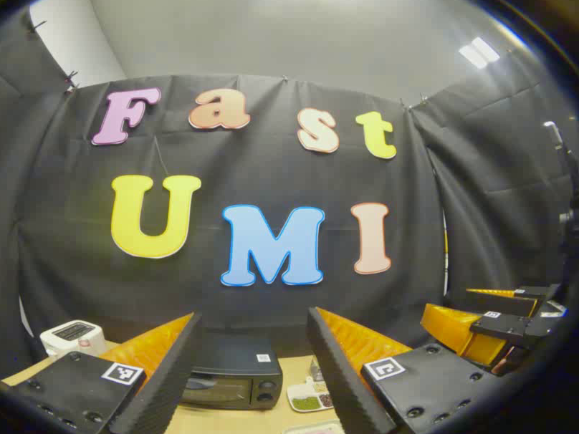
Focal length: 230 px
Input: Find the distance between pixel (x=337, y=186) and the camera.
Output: Roughly 0.901 metres.
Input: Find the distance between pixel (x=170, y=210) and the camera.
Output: Roughly 0.724 metres.
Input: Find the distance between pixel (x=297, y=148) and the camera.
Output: Roughly 0.886 metres.
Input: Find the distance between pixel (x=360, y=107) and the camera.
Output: Roughly 1.010 metres.
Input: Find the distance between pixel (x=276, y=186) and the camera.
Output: Roughly 0.842 metres.
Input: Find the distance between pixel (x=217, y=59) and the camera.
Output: Roughly 1.761 metres.
